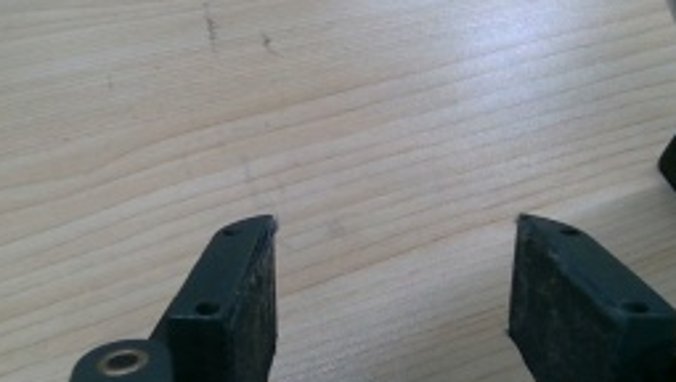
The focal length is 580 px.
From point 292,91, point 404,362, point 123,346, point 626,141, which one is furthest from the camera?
point 292,91

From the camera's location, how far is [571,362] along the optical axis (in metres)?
0.083

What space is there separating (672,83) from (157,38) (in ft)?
0.664

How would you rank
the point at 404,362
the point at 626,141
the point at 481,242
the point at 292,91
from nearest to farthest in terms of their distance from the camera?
the point at 404,362
the point at 481,242
the point at 626,141
the point at 292,91

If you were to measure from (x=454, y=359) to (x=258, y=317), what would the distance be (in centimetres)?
7.4

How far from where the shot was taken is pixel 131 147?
0.204m

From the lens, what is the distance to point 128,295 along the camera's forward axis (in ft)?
0.536

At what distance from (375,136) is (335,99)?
24 mm

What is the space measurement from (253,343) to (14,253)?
12.5cm

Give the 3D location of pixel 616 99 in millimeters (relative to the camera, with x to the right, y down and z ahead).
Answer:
(100, -33, 208)

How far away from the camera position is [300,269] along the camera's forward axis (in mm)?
166

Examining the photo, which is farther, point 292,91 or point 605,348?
point 292,91

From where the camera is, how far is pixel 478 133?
20.0 centimetres

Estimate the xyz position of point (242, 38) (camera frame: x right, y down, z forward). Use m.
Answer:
(-0.040, -0.063, 0.243)

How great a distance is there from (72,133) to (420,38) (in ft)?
0.455

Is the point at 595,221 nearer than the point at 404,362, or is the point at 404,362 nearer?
the point at 404,362

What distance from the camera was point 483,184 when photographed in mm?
184

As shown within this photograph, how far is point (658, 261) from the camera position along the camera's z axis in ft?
0.532

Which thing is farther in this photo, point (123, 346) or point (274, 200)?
point (274, 200)

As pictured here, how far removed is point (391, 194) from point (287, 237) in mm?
36

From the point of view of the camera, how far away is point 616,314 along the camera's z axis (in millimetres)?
72

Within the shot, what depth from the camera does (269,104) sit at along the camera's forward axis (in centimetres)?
21.5

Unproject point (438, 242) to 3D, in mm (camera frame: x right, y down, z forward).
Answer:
(30, 15, 170)
